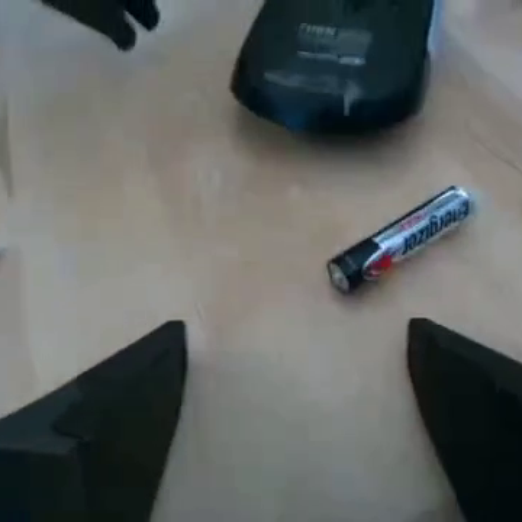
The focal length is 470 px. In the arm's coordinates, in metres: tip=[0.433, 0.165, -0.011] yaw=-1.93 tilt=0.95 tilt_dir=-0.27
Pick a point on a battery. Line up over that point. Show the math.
Battery: at (360, 266)
Where the gripper would land: (306, 349)
Gap right in the image ≈ 0.015 m
Gap up in the image ≈ 0.018 m
Image right, in the arm's axes = (cos(yaw), sin(yaw)) = (cos(-1.93), sin(-1.93)) = (-0.352, -0.936)
Image up, in the arm's axes = (-sin(yaw), cos(yaw)) = (0.936, -0.352)
Move = gap right · image right + gap up · image up = 0.015 · (-0.352, -0.936) + 0.018 · (0.936, -0.352) = (0.012, -0.020) m
Goal = tip + move = (0.433, 0.165) + (0.012, -0.020) = (0.445, 0.145) m
Distance to move = √(0.012² + (-0.020)²) = 0.023 m
Lined up before the move (within 0.02 m)? 0.023 ≥ 0.02, so no
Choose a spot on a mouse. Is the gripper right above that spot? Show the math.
Mouse: at (331, 70)
Where the gripper would land: (306, 349)
Gap right in the image ≈ 0.013 m
Gap up in the image ≈ 0.077 m
Image right, in the arm's axes = (cos(yaw), sin(yaw)) = (cos(-1.93), sin(-1.93)) = (-0.352, -0.936)
Image up, in the arm's axes = (-sin(yaw), cos(yaw)) = (0.936, -0.352)
Move = gap right · image right + gap up · image up = 0.013 · (-0.352, -0.936) + 0.077 · (0.936, -0.352) = (0.067, -0.039) m
Goal = tip + move = (0.433, 0.165) + (0.067, -0.039) = (0.500, 0.126) m
Distance to move = √(0.067² + (-0.039)²) = 0.078 m
Lined up (within 0.02 m)? 0.078 ≥ 0.02, so no
